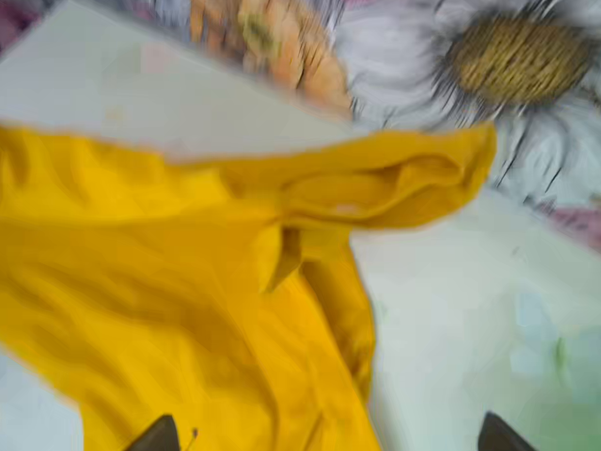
Q: Distance of the cloth at (x=171, y=289) relative to pixel (x=106, y=84)? Don't guess: give "none" if it isn't shown.
A: 11.1 in
Q: What's the z-distance of pixel (x=21, y=301) from the camera?
A: 13.5 in
Q: How far away from the viewer does pixel (x=499, y=407) sit?
A: 11.2 in
